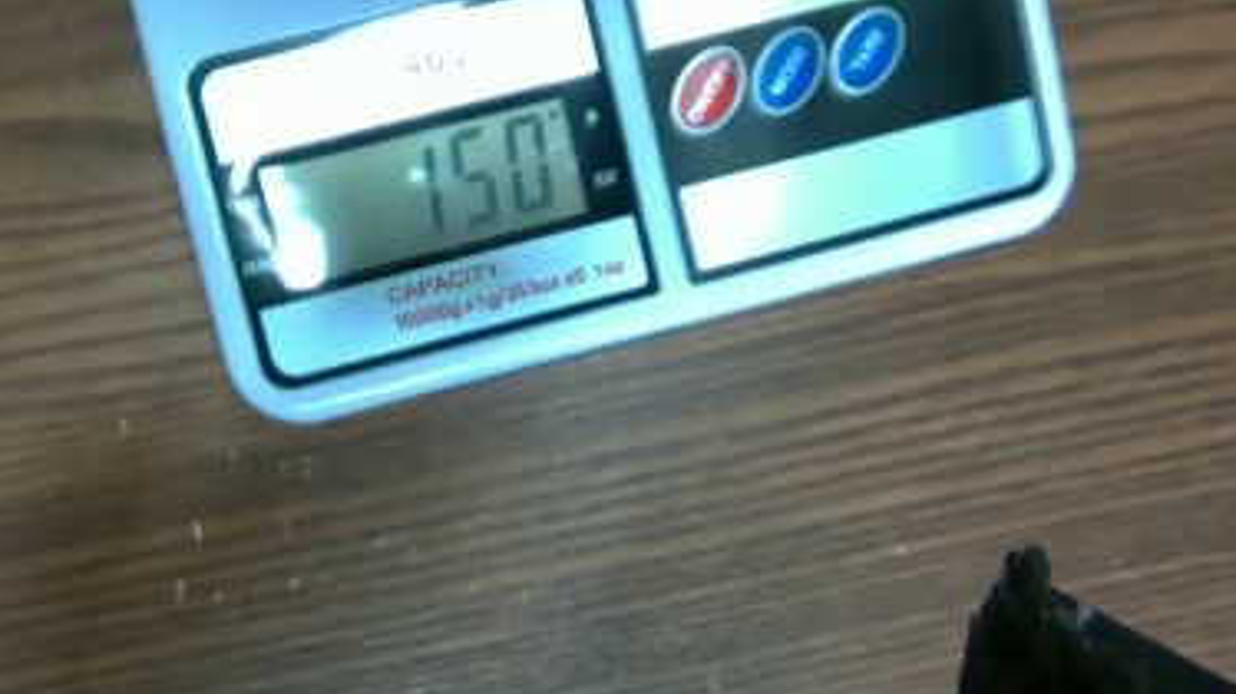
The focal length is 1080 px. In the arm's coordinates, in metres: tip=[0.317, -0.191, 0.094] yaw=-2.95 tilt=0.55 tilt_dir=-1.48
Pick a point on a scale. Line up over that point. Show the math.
Scale: at (864, 219)
Going straight down, the gripper lands at: (433, 487)
Offset right in the image ~ 0.074 m
Offset up in the image ~ 0.049 m
Image right, in the arm's axes = (cos(yaw), sin(yaw)) = (cos(-2.95), sin(-2.95)) = (-0.982, -0.190)
Image up, in the arm's axes = (-sin(yaw), cos(yaw)) = (0.190, -0.982)
Move = offset right * image right + offset up * image up = 0.074 * (-0.982, -0.190) + 0.049 * (0.190, -0.982) = (-0.063, -0.062) m
Goal = tip + move = (0.317, -0.191) + (-0.063, -0.062) = (0.254, -0.253) m
Length of the move = sqrt((-0.063)**2 + (-0.062)**2) = 0.088 m
Lined up before moving (within 0.02 m)? 0.088 >= 0.02, so no
